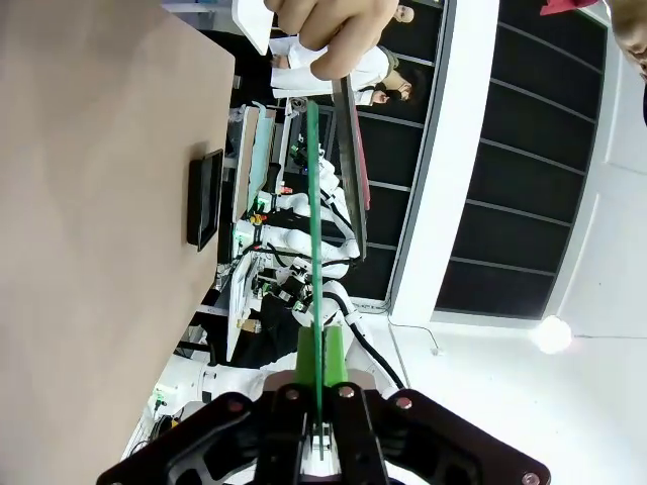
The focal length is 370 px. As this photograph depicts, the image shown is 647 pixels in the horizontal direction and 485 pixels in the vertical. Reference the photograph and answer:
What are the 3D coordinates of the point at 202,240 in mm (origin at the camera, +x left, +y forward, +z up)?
(243, 713, 14)

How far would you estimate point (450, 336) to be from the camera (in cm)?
514.3

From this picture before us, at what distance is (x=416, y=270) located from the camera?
5.068 m

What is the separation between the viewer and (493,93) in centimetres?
428.6

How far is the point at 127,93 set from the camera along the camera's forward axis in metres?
0.341

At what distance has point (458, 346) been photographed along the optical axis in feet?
16.203

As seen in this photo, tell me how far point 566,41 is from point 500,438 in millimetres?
5365

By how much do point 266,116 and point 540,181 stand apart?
4426 millimetres

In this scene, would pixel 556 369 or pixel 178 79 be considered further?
pixel 556 369

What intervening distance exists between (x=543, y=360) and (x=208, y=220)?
18.423ft

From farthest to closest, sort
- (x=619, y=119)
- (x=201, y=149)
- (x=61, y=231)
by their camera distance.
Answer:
(x=619, y=119)
(x=201, y=149)
(x=61, y=231)

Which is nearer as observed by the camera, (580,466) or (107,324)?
(107,324)

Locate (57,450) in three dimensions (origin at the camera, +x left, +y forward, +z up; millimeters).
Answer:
(261, 250, -198)

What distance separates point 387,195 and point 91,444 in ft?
15.918

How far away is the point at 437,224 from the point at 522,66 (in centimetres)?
260.4

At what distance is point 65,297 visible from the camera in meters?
0.283

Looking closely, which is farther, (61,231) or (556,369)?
(556,369)

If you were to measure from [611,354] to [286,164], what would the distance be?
525.5cm

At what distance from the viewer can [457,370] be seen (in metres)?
4.407

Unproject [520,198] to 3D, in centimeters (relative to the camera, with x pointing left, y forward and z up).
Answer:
(-292.3, 486.7, 73.4)

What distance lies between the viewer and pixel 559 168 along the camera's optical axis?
15.321 ft

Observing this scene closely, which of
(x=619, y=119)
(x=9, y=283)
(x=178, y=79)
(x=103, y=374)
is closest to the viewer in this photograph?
(x=9, y=283)

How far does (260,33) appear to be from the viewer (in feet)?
3.395
